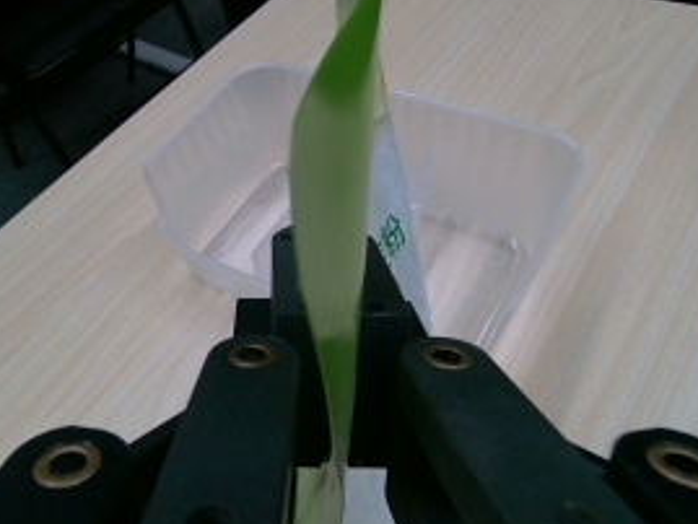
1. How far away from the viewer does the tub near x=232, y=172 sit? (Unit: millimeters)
~424 mm.
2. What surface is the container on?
It is on a pale table with a wood-grain look.
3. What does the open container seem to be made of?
It seems to be made of clear, thin plastic.
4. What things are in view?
A clear container, a green and white packet, a black gripper, a table
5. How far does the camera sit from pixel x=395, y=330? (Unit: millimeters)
~86 mm.
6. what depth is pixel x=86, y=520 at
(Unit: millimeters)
~50 mm.
